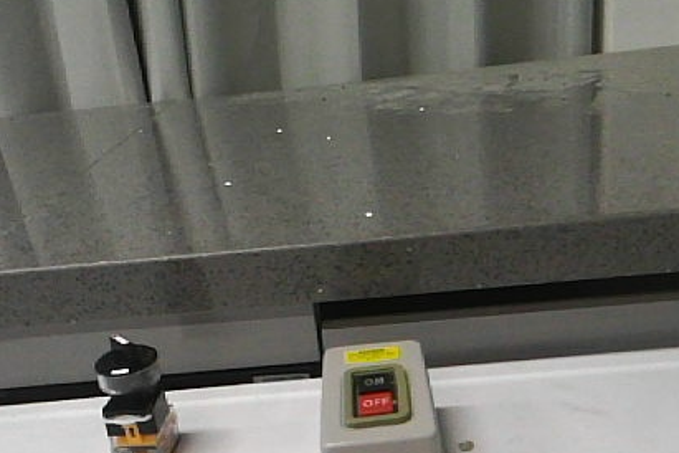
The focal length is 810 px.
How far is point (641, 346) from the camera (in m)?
0.53
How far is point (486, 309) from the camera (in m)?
0.53
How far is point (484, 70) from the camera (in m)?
1.06
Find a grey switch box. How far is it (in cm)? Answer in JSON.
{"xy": [379, 410], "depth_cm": 39.6}
